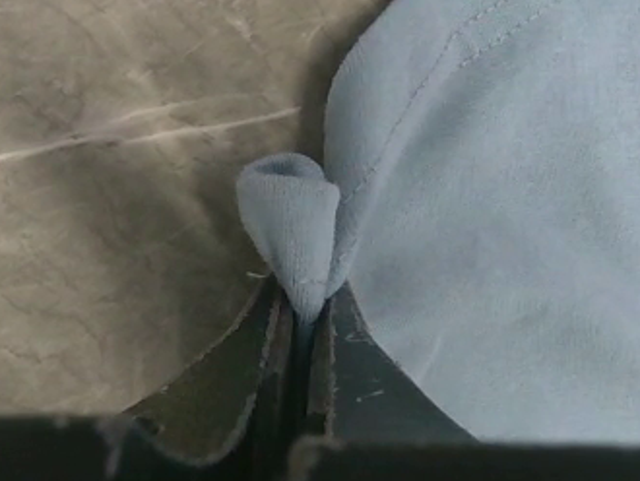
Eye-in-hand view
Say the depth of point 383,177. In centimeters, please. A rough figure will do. 16 cm from the camera.
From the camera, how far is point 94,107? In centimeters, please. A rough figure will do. Roughly 14 cm from the viewpoint.
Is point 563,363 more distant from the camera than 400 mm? No.
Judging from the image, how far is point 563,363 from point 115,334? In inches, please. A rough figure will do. Somewhere around 5 in.
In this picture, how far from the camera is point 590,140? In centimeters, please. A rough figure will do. Roughly 18 cm from the viewpoint.
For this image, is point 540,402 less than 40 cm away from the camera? Yes.
